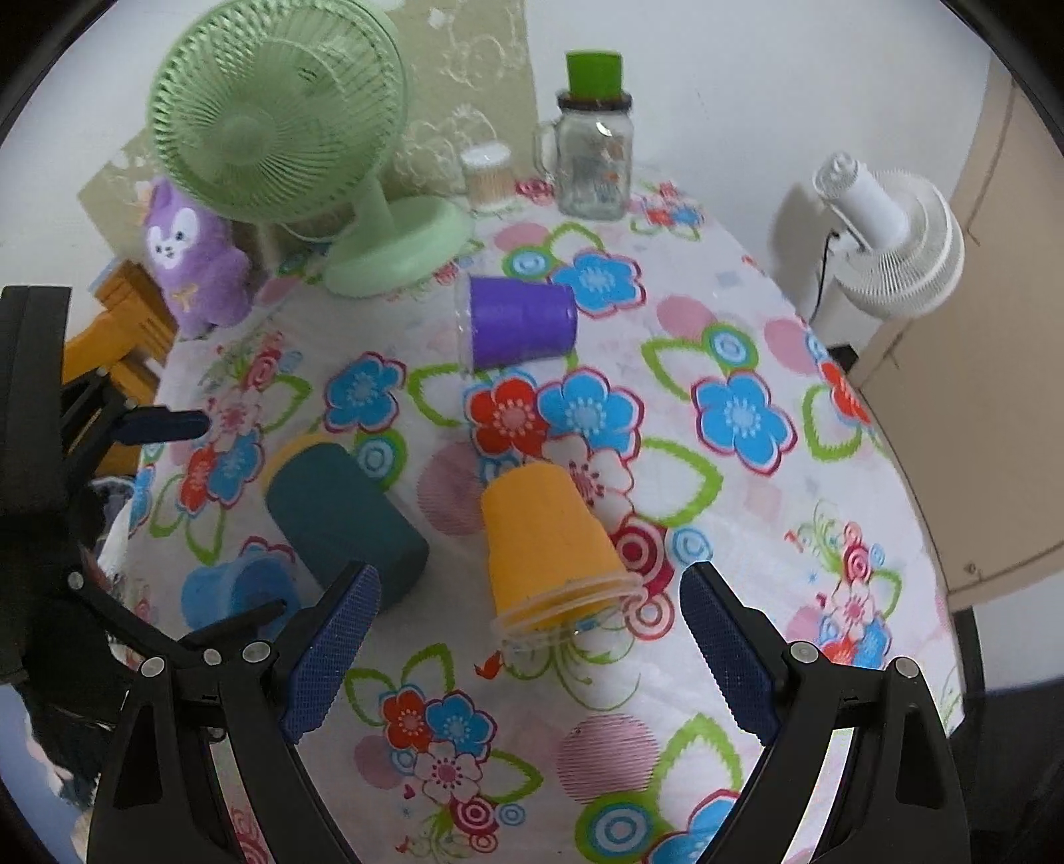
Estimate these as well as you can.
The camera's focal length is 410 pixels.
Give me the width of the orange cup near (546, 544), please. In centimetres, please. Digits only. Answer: 6.0
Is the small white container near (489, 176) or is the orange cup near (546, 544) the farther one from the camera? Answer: small white container
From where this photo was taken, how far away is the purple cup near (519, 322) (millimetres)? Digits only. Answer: 256
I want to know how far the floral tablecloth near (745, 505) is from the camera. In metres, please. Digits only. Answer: 0.236
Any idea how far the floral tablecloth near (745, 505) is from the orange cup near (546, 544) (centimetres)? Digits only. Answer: 14.4
